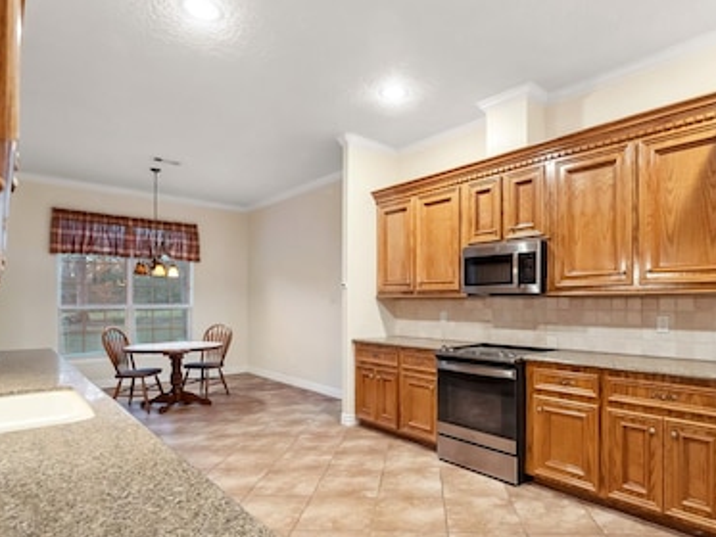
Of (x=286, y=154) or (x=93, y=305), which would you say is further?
(x=93, y=305)

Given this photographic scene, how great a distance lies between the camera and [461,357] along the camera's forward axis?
124 inches

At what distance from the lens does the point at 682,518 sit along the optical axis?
2.02m

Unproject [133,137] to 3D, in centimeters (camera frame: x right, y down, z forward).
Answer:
(-209, -123, 480)

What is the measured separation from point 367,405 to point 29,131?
3.95m

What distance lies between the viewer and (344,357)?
442 cm

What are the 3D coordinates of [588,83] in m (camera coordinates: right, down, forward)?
(1.66, -1.30, 3.19)

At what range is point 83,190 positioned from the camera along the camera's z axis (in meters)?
6.55

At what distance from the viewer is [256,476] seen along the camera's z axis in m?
3.13

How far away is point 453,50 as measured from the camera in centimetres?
297

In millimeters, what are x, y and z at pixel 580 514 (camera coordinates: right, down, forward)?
(1246, 1374, 2319)

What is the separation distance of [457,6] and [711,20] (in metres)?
1.43

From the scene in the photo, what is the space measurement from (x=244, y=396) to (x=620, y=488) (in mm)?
4516

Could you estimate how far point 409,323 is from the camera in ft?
14.9

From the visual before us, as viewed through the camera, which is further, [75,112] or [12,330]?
[12,330]

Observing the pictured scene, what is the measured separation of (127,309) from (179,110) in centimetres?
372

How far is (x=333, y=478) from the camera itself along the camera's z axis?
303cm

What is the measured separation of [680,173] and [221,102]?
330 cm

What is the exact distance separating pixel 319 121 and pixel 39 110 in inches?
89.3

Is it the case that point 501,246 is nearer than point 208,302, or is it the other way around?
point 501,246

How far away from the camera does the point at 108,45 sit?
3.16m

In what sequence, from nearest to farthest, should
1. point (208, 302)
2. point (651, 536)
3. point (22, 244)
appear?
point (651, 536) < point (22, 244) < point (208, 302)

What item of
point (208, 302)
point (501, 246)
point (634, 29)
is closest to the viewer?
point (634, 29)
